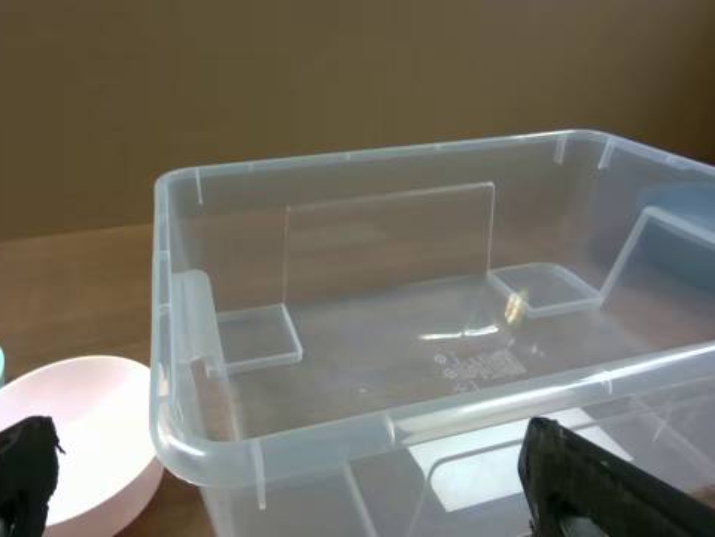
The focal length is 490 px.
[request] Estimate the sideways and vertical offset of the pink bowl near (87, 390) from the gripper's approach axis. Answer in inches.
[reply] 5.2 in left and 5.3 in down
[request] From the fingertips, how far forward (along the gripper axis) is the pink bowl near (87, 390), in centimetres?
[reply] 17.4 cm
